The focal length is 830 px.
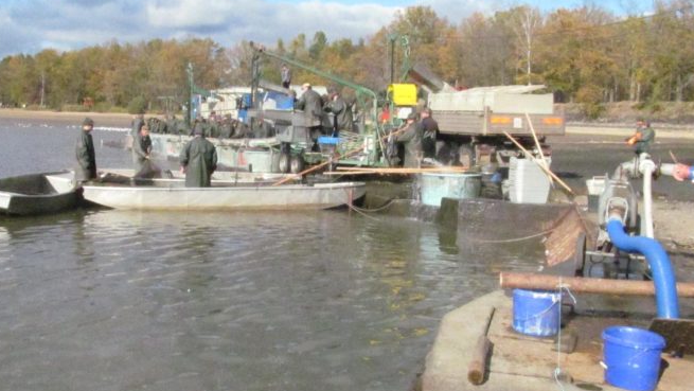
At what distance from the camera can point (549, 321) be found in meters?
6.14

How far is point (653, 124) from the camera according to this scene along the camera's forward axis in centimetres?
5686

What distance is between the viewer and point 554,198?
53.2 feet

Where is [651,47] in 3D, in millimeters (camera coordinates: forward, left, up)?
(65298, -23359, 11436)

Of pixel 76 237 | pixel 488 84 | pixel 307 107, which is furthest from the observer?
pixel 488 84

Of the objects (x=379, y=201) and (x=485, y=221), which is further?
(x=379, y=201)

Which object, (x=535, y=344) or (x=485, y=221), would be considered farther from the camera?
(x=485, y=221)

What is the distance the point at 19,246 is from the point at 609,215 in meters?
8.80

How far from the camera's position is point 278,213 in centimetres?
1684

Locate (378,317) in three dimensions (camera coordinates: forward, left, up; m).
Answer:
(8.86, -0.33, -1.29)

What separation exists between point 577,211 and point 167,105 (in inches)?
1167

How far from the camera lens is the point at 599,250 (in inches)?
344

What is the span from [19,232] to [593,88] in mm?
59237

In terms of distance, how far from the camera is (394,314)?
899 cm

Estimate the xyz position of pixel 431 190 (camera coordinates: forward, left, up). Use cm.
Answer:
(1657, -167, 11)

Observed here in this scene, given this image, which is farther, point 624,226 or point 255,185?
point 255,185

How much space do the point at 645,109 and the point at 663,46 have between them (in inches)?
210

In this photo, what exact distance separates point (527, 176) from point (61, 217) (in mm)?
8608

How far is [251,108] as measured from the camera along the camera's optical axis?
25911mm

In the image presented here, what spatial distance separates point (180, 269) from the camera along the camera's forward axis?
11.1 meters

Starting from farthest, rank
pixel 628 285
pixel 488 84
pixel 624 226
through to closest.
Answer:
pixel 488 84
pixel 624 226
pixel 628 285

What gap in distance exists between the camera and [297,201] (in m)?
17.1

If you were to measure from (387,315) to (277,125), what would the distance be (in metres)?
16.4
